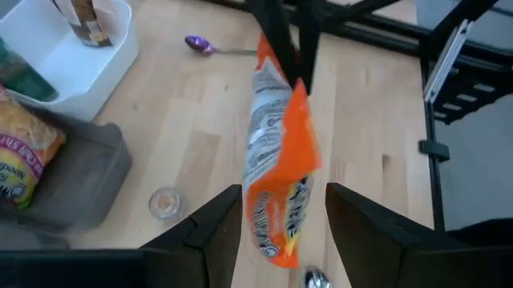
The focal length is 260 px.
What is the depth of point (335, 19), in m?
0.51
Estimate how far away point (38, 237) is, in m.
0.33
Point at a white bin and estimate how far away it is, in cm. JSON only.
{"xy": [82, 69], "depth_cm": 42.5}
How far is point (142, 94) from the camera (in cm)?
42.7
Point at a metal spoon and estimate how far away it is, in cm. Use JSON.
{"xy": [200, 45], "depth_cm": 46.1}
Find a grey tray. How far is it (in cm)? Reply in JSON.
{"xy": [86, 171], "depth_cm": 36.6}
